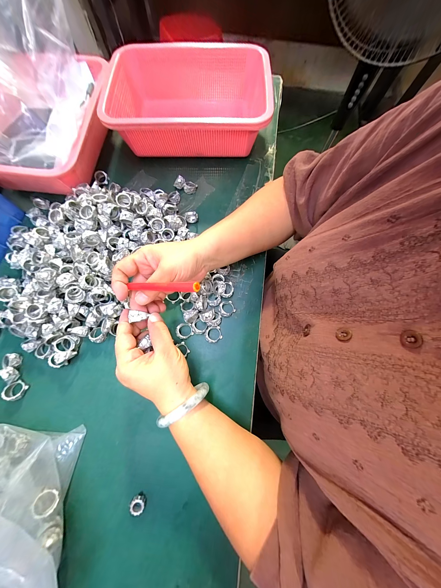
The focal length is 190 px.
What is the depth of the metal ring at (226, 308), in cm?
30.2
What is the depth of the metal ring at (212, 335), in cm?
29.1
